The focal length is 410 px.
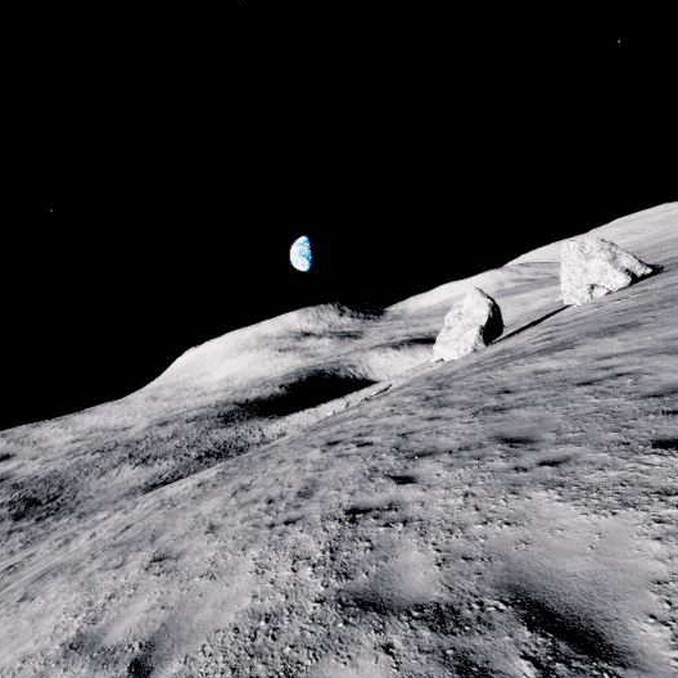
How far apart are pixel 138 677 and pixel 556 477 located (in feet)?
16.7

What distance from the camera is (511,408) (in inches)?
353

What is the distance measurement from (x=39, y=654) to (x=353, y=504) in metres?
4.79

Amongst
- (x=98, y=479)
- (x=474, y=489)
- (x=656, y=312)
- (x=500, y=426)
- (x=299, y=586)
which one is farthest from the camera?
(x=98, y=479)

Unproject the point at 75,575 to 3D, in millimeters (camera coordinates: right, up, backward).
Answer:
(-5853, -5254, -9153)

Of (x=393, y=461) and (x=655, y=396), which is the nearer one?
(x=655, y=396)

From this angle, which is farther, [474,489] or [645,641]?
[474,489]

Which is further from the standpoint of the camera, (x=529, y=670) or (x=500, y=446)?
(x=500, y=446)

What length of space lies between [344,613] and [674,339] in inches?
395

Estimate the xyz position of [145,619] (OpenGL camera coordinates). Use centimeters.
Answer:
(-252, -365, -542)

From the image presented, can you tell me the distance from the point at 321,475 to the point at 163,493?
16447 millimetres

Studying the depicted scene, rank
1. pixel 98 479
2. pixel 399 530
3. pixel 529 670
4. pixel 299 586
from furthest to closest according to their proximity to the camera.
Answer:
pixel 98 479
pixel 399 530
pixel 299 586
pixel 529 670

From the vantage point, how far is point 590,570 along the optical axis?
3472mm

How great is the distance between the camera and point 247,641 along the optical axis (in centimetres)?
411

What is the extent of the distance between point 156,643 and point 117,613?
1.77 meters

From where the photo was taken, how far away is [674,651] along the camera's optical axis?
102 inches

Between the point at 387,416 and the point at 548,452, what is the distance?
8.12 meters

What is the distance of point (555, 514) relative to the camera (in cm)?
441

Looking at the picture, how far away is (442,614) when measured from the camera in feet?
11.7

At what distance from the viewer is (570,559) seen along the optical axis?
145 inches

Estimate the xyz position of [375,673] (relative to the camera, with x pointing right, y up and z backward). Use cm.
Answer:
(27, -252, -319)

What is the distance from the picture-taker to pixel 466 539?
4.53 m

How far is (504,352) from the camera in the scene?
20.2m
